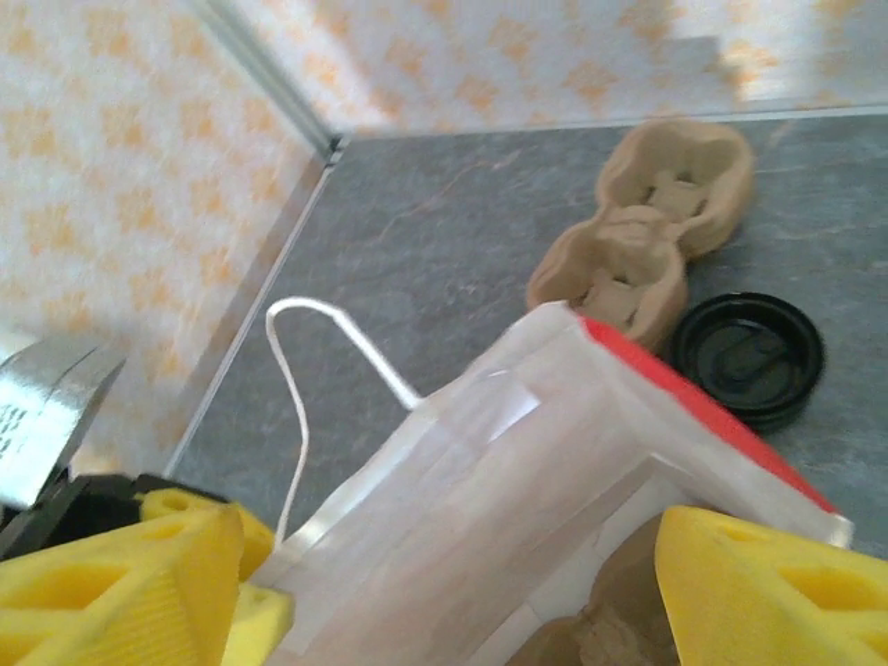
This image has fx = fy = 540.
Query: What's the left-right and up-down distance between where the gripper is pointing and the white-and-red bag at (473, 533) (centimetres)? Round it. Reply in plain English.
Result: 1 cm to the right and 15 cm down, then it's aligned.
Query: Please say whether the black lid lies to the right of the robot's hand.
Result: Yes
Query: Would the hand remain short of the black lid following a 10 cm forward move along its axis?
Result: Yes
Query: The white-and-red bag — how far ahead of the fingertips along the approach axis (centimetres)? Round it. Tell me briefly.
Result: Looks like 14 cm.
